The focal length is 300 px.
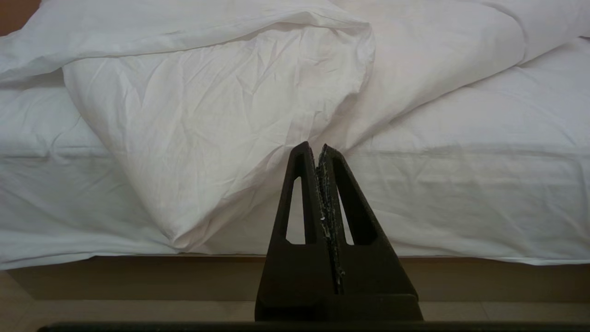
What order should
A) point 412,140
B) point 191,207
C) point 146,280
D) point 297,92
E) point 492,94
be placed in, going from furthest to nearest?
point 146,280 → point 492,94 → point 412,140 → point 297,92 → point 191,207

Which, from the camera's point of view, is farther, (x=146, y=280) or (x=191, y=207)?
(x=146, y=280)

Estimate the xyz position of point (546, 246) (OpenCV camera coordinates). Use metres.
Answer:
(0.480, 0.151, 0.562)

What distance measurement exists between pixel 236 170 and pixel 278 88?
0.358ft

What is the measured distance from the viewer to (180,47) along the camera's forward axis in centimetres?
42.9

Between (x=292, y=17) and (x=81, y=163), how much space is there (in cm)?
38.5

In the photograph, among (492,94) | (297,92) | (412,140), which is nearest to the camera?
(297,92)

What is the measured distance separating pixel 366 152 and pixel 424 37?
0.21 meters

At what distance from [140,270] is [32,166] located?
360 mm

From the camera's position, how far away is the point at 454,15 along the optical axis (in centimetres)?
49.7

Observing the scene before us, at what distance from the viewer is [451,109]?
1.472 ft

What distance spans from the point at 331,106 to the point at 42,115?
45.7 centimetres

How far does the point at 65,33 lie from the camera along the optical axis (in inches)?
19.26

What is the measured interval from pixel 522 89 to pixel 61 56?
75.3cm

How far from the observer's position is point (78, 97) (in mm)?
424

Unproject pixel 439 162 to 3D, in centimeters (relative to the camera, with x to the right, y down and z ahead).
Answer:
(21.3, -0.6, 43.6)

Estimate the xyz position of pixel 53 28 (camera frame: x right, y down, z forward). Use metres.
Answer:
(-0.408, -0.234, 0.503)

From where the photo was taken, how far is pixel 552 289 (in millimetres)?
730

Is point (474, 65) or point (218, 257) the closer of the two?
point (474, 65)

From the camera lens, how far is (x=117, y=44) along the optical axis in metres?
0.45

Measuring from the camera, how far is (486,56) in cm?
47.6

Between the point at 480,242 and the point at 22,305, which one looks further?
the point at 22,305

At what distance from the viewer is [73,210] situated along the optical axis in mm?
514
